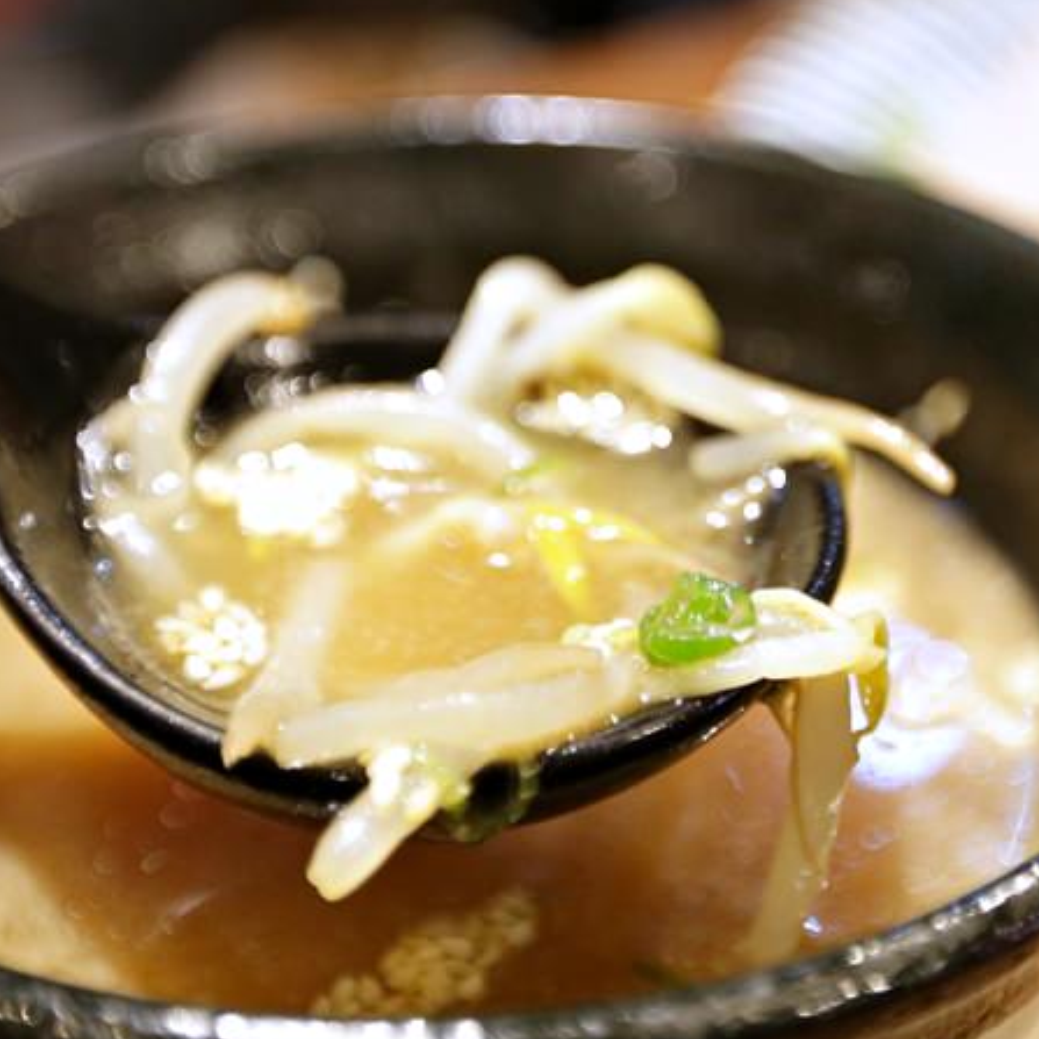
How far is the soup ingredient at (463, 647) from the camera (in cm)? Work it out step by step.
Endpoints: (80, 484), (955, 484)
Physical span: about 7.1 cm
Span in the image = 955 - 80 = 875 px
Focal length: about 2990 px
Depth = focal length * physical span / span in the image = 2990 * 7.1 / 875 = 24.3 cm
